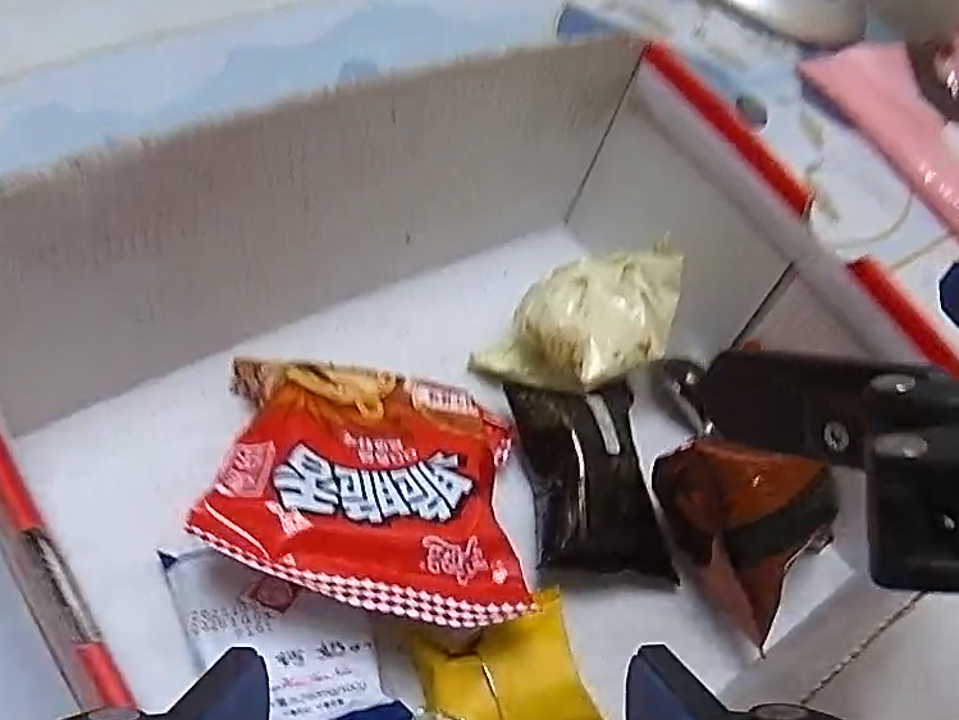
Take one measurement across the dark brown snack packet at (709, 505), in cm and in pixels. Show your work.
Real span ~ 5.6 cm
Opposite edges: (653, 470), (794, 558)
Apparent span = sqrt((794 - 653)**2 + (558 - 470)**2) = 166 px
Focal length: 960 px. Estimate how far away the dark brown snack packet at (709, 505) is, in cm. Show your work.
Depth = focal length * real span / apparent span = 960 * 5.6 / 166 = 32.4 cm
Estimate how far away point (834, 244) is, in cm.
48.7
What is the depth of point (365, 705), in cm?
27.3
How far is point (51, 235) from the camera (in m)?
0.248
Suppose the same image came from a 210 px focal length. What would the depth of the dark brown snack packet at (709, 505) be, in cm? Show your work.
Depth = focal length * real span / apparent span = 210 * 5.6 / 166 = 7.1 cm
